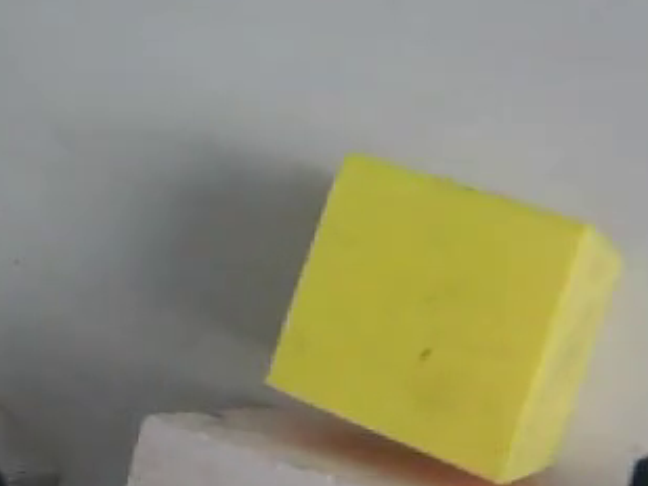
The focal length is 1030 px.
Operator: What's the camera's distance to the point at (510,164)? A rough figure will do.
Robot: Roughly 29 cm.
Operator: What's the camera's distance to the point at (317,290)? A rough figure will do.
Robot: Roughly 24 cm.
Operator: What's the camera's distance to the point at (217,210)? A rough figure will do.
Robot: Roughly 32 cm.
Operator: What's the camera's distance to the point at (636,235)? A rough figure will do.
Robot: Roughly 27 cm.
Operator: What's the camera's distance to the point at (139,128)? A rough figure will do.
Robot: Roughly 34 cm.
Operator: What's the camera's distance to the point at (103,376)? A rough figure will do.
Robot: Roughly 33 cm.
